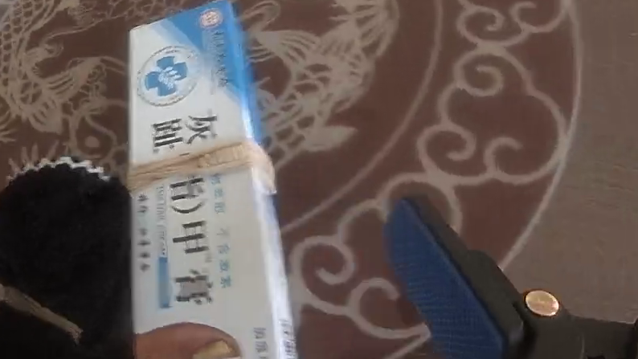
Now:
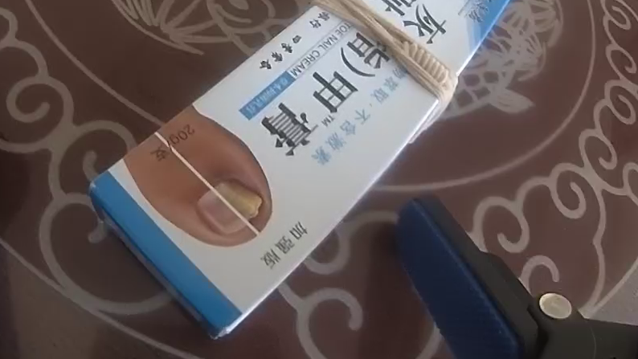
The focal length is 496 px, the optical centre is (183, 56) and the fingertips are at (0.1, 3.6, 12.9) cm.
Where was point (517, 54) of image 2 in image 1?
[337, 84]
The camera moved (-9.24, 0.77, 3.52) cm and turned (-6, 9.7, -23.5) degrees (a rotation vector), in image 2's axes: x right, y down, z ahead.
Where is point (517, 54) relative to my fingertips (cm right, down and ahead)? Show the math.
Same point in image 1: (337, 84)
Lens distortion: too large to triangulate
Depth by eye ≈ 14.1 cm
Right of the camera ≈ 11.4 cm
Down from the camera ≈ -0.1 cm
From the fingertips = (right, down, depth) - fingertips = (11.4, -0.1, 14.1) - (0.1, 3.6, 12.9) = (11.3, -3.7, 1.2) cm
Between the fingers? no
